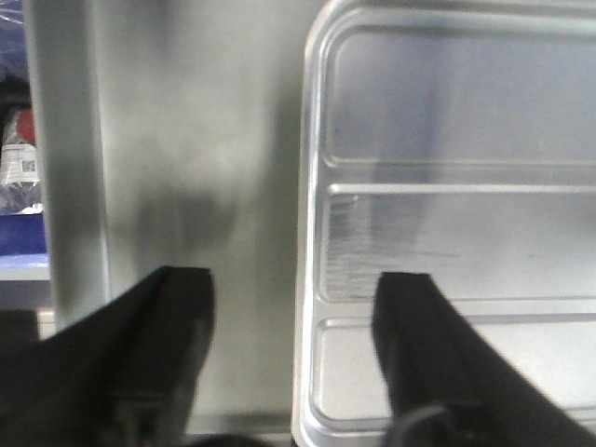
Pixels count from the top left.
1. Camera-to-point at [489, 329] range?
17.3 cm.
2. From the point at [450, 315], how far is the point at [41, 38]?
12.7 cm.
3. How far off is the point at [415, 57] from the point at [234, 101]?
5.9 cm.
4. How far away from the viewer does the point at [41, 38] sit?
12.8 cm.
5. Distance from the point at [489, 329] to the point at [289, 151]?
10.2 cm.
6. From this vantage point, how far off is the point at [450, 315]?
9.5 cm.
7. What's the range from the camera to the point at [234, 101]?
14.6 cm.
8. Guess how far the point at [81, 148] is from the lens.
14.3 cm.
